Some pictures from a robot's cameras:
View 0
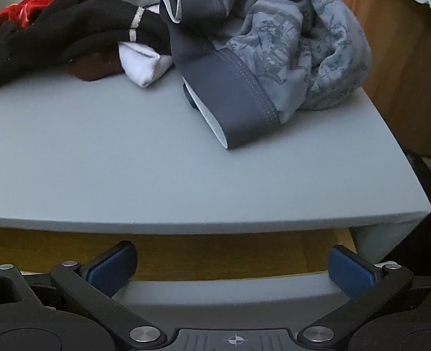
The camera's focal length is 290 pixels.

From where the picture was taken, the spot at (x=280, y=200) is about 0.17 metres away.
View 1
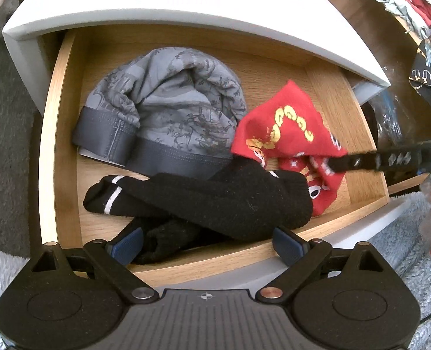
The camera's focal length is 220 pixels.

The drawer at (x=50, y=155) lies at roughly 0.12 metres from the camera.
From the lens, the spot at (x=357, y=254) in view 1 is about 0.08 metres away.
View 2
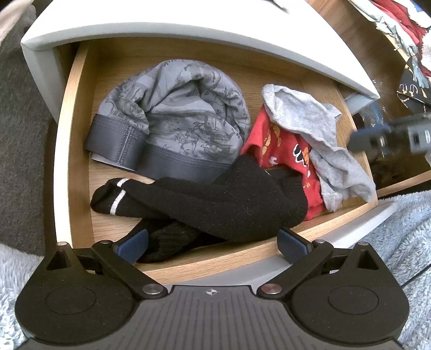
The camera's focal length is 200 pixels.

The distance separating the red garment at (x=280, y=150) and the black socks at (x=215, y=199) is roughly 0.10 metres.
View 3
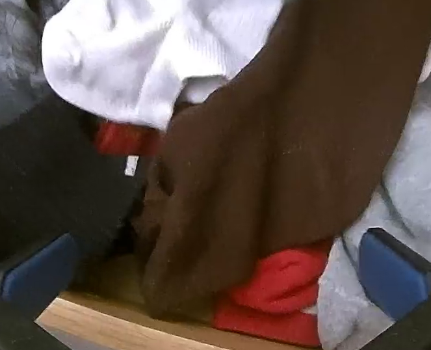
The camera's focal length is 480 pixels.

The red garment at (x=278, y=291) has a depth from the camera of 0.20 metres.
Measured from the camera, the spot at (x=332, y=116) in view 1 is 0.32 metres away.
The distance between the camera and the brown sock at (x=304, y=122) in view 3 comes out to 0.21 metres.
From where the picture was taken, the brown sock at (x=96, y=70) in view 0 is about 0.22 metres away.
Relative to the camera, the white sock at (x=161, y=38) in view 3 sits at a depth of 0.21 metres.
